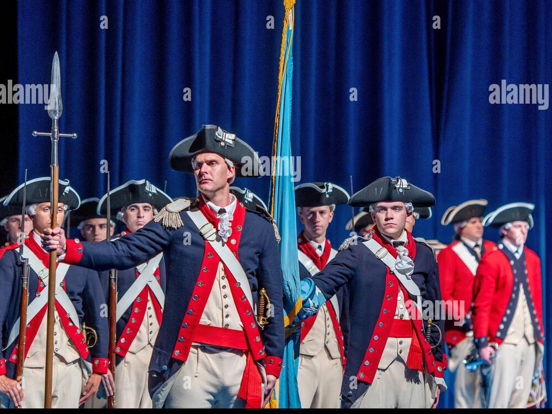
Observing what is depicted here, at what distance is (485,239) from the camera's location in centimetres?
1170

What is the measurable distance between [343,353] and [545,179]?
1.90m

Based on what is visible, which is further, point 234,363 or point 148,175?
point 148,175

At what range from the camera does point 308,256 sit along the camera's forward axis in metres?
10.7

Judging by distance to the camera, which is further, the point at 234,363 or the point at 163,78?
the point at 163,78

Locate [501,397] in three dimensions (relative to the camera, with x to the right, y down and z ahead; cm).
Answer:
(125, 106, 1100)

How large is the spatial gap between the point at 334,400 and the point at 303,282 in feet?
3.43

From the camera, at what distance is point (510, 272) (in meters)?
11.1

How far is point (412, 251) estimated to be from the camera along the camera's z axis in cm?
991

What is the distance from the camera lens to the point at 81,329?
10026 millimetres

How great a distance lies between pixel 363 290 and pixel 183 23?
7.35ft

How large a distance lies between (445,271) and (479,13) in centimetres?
157

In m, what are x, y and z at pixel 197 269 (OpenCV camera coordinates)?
(-0.34, 0.27, 8.67)

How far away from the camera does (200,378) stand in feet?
27.8

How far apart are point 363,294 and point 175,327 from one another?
1526 mm

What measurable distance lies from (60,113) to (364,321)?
1953 mm

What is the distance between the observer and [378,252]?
983 centimetres

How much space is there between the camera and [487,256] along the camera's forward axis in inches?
438

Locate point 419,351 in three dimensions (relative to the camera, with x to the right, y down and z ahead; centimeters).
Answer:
(70, 71, 967)

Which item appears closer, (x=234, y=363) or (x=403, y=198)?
(x=234, y=363)

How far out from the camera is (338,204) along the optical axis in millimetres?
11134
